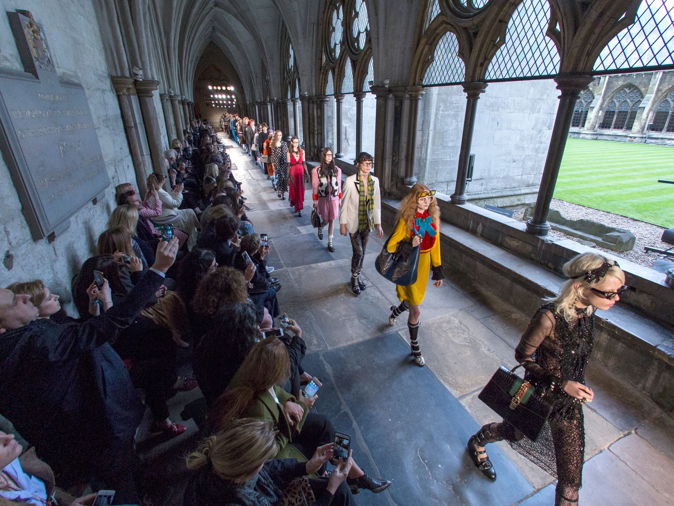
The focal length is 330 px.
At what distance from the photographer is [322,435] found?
82.9 inches

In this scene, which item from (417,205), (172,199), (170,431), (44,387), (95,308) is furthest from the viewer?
(172,199)

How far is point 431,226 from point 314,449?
2.14 meters

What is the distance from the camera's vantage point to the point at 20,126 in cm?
225

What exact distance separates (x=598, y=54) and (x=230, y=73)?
4383cm

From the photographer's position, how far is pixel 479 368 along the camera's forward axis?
329 centimetres

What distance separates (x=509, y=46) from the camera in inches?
191

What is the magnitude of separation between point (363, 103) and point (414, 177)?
4.42 m

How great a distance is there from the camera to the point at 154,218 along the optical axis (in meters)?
4.38

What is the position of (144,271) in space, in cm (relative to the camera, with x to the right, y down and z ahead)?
(-156, 15, 270)

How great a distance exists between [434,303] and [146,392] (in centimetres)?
338

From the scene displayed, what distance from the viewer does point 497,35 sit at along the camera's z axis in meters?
4.86

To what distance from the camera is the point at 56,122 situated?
2.81 metres

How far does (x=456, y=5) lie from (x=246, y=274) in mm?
5646

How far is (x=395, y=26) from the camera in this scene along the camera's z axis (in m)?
6.40

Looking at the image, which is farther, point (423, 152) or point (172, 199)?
point (423, 152)

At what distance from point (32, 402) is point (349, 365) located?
242 cm

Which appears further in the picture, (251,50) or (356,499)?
(251,50)

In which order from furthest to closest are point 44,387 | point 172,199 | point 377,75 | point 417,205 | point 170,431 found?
point 377,75, point 172,199, point 417,205, point 170,431, point 44,387

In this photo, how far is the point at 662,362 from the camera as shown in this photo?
2.77 metres

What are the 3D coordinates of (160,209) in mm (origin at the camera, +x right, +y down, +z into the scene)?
(-2379, -582, 4505)

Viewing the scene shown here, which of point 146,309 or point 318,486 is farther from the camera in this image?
point 146,309

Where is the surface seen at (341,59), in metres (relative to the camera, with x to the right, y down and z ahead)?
(0.15, -5.67, 9.75)
